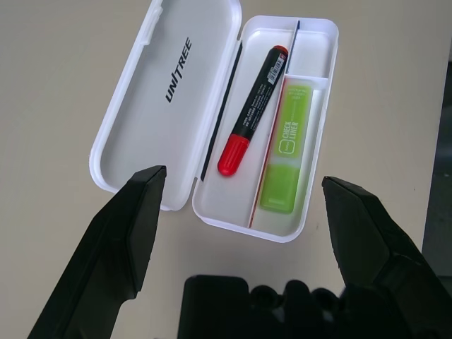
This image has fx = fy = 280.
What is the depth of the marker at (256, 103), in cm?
25.0
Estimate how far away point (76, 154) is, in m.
0.272
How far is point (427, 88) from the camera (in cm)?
22.0
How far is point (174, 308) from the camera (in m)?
0.208
